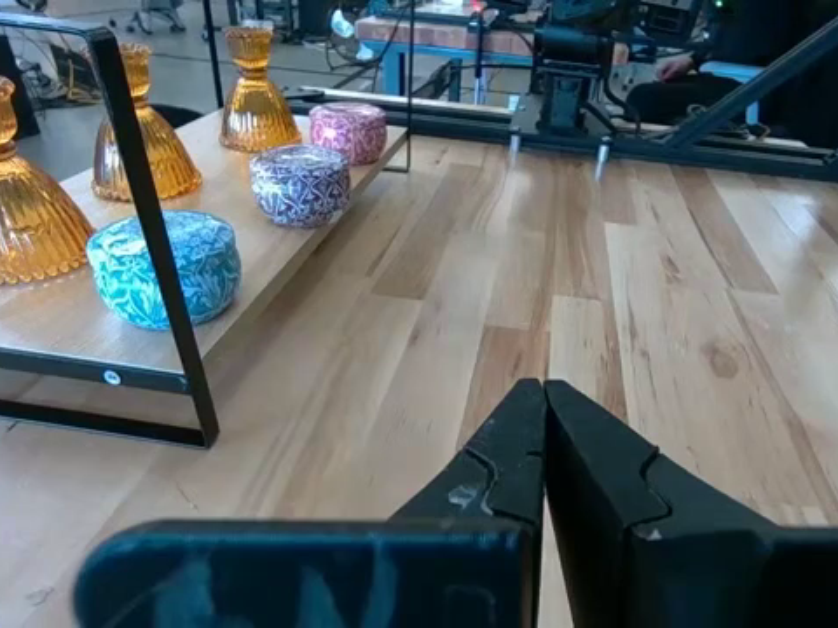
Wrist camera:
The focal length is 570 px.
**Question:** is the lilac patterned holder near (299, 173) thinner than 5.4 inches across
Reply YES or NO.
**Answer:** YES

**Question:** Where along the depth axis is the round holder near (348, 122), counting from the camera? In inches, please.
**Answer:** 18.1 inches

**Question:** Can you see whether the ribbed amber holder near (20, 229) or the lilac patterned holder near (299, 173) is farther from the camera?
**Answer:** the lilac patterned holder

